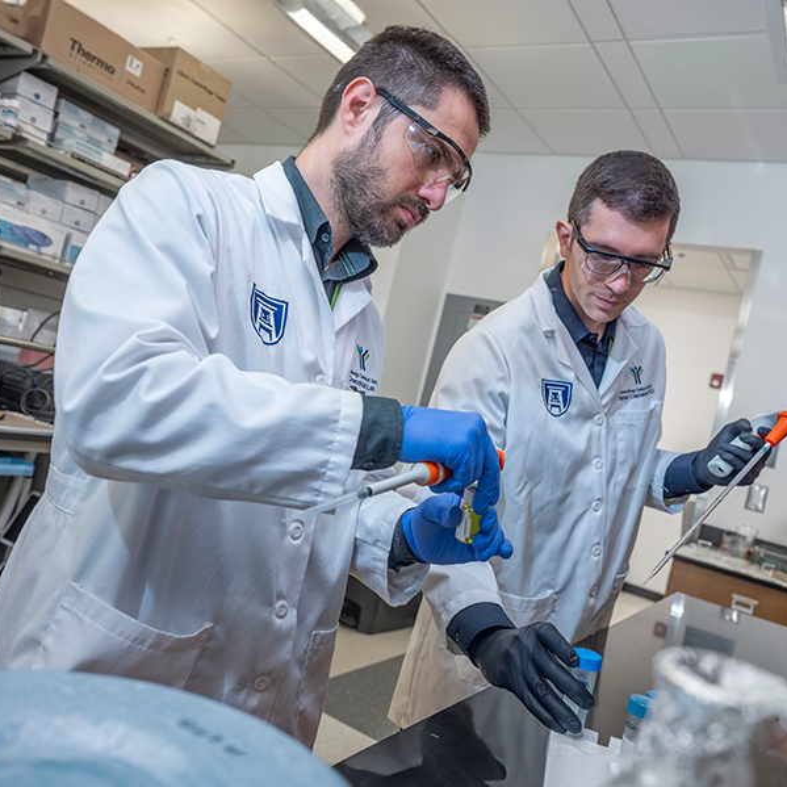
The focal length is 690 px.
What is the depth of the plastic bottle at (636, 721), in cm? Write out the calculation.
Opposite edges: (643, 694), (621, 756)
True size ≈ 7.1 cm
Size in the image = √((643 - 621)² + (756 - 694)²) = 66 px
Depth = focal length · true size / size in the image = 690 · 7.1 / 66 = 74.2 cm
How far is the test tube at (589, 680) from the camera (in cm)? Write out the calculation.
Opposite edges: (599, 653), (582, 725)
True size ≈ 8.6 cm
Size in the image = √((599 - 582)² + (725 - 653)²) = 74 px
Depth = focal length · true size / size in the image = 690 · 8.6 / 74 = 80.2 cm
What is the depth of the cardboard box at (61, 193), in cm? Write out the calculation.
Opposite edges: (27, 183), (104, 210)
True size ≈ 36.4 cm
Size in the image = √((104 - 27)² + (210 - 183)²) = 82 px
Depth = focal length · true size / size in the image = 690 · 36.4 / 82 = 306.3 cm
